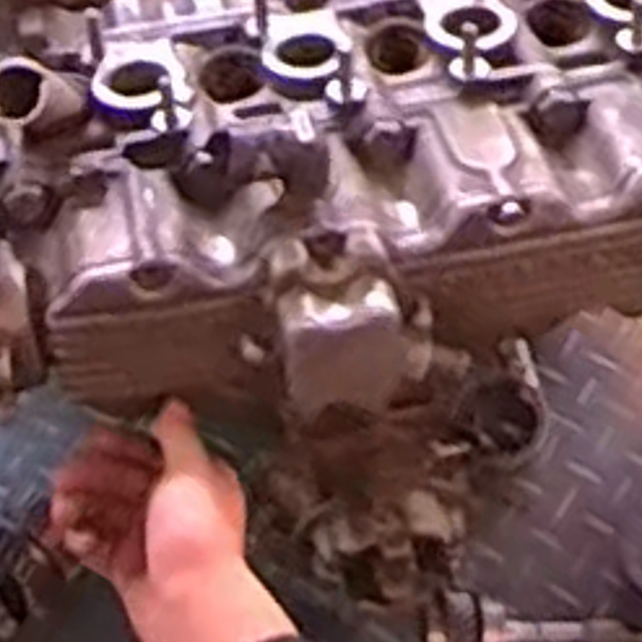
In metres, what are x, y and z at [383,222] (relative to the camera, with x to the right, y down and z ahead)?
(0.031, -0.049, 0.758)

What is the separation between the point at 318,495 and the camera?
3.156 feet

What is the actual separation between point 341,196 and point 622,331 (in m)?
0.433

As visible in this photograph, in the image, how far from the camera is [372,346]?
74.8cm

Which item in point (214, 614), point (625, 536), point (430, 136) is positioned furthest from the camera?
point (625, 536)

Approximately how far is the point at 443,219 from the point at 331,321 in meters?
0.077

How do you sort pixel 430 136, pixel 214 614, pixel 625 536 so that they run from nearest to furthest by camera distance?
pixel 214 614 → pixel 430 136 → pixel 625 536

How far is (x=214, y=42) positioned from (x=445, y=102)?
0.144 metres

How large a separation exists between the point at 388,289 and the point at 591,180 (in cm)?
12.7

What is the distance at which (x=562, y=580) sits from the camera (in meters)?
1.060

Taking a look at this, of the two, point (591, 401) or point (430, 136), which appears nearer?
point (430, 136)

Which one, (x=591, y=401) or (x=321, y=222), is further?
(x=591, y=401)

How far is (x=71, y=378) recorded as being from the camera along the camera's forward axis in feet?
2.492

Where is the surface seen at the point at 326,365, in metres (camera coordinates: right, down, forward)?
(0.003, 0.021, 0.753)

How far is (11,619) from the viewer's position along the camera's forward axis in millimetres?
1016

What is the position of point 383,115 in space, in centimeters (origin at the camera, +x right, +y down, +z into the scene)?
(3.3, -10.7, 78.6)

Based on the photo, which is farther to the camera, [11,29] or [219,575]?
[11,29]

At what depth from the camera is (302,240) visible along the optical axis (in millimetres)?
737

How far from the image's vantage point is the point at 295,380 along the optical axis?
76.5 cm

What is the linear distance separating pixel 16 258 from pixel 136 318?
72 millimetres

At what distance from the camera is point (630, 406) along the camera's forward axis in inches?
42.66

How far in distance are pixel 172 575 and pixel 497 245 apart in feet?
0.731

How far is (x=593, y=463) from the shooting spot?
1.067m
